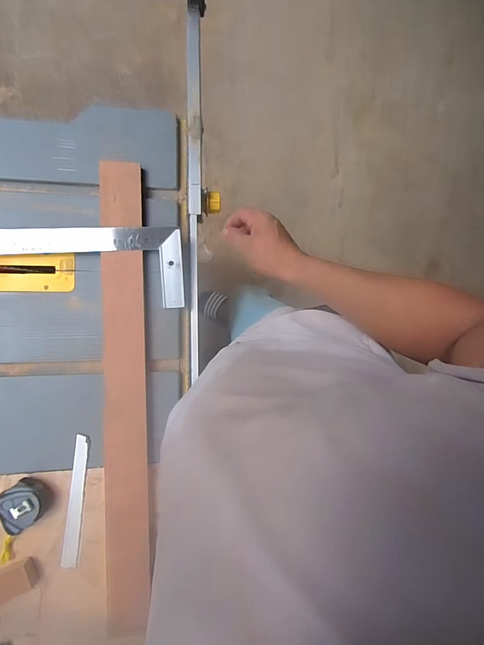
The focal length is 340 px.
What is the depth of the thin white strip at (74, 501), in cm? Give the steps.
Opposite edges: (85, 436), (68, 569)
Physical span: about 21.7 cm
Span in pixels = sqrt((85 - 68)^2 + (569 - 436)^2) = 134 px
Distance from the camera = focal length * physical span / span in pixels = 340 * 21.7 / 134 = 55.1 cm
